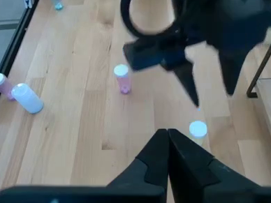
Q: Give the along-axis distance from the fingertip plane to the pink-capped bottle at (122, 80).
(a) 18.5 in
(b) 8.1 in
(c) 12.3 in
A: c
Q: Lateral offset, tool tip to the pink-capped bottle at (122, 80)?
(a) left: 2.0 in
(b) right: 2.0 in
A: a
